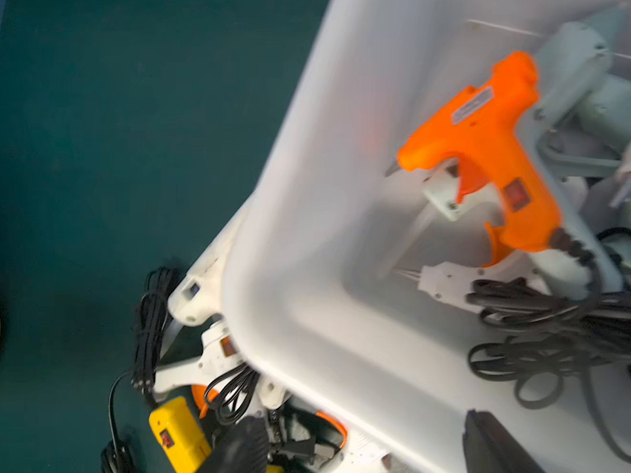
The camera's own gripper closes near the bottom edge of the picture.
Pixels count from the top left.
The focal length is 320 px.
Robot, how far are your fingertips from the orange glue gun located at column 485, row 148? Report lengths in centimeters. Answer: 16.0
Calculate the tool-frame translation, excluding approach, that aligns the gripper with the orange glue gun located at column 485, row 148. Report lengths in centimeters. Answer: right: 6.9, up: 5.9
